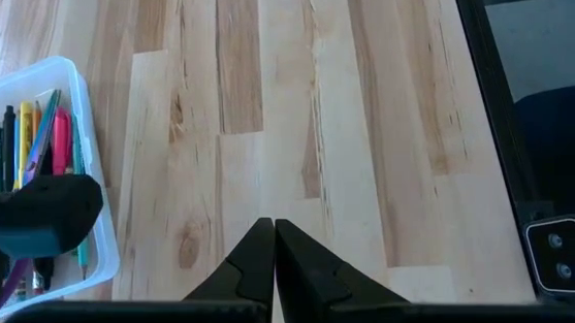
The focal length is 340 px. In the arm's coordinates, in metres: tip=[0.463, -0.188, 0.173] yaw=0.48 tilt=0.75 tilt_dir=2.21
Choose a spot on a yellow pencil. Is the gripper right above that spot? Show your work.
Yellow pencil: at (25, 106)
Going straight down, the gripper lands at: (291, 281)
Offset right in the picture ≈ -0.258 m
Offset up in the picture ≈ 0.171 m
Picture right, in the arm's axes = (cos(yaw), sin(yaw)) = (cos(0.48), sin(0.48)) = (0.887, 0.462)
Picture up, in the arm's axes = (-sin(yaw), cos(yaw)) = (-0.462, 0.887)
Move = offset right * picture right + offset up * picture up = -0.258 * (0.887, 0.462) + 0.171 * (-0.462, 0.887) = (-0.308, 0.032) m
Goal = tip + move = (0.463, -0.188) + (-0.308, 0.032) = (0.155, -0.156) m
Distance to move = sqrt((-0.308)^2 + 0.032^2) = 0.310 m
Lined up (within 0.02 m)? 0.310 >= 0.02, so no
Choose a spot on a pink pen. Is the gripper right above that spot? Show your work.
Pink pen: at (62, 139)
Going straight down, the gripper lands at: (291, 281)
Offset right in the picture ≈ -0.209 m
Offset up in the picture ≈ 0.130 m
Picture right, in the arm's axes = (cos(yaw), sin(yaw)) = (cos(0.48), sin(0.48)) = (0.887, 0.462)
Picture up, in the arm's axes = (-sin(yaw), cos(yaw)) = (-0.462, 0.887)
Move = offset right * picture right + offset up * picture up = -0.209 * (0.887, 0.462) + 0.130 * (-0.462, 0.887) = (-0.245, 0.019) m
Goal = tip + move = (0.463, -0.188) + (-0.245, 0.019) = (0.218, -0.169) m
Distance to move = sqrt((-0.245)^2 + 0.019^2) = 0.246 m
Lined up (within 0.02 m)? 0.246 >= 0.02, so no
